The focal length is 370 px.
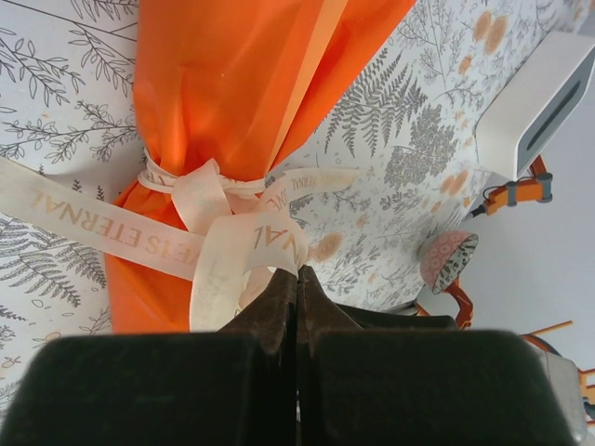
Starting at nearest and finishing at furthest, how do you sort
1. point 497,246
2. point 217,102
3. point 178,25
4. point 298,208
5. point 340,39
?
1. point 178,25
2. point 217,102
3. point 340,39
4. point 298,208
5. point 497,246

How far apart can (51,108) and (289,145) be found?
123 millimetres

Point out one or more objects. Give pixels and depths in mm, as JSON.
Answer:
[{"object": "cream ribbon", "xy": [102, 228], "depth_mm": 190}]

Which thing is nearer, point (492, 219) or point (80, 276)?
point (80, 276)

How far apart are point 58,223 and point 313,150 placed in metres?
0.197

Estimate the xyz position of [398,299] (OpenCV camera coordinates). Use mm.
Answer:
(194, 141, 675)

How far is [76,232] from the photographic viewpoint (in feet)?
0.622

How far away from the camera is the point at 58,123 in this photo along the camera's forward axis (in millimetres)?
180

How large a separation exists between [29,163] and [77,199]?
27mm

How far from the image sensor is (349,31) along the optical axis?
212 millimetres

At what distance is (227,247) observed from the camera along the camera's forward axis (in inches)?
6.33

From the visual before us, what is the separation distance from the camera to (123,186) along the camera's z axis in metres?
0.219

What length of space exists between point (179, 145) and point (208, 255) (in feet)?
0.189

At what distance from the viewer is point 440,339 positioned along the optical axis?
0.108 feet

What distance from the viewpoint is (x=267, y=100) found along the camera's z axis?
0.588 ft

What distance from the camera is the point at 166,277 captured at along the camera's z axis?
20.6 centimetres

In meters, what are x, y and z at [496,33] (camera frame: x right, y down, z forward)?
(0.229, -0.214, 0.406)

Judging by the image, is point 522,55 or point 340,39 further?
point 522,55
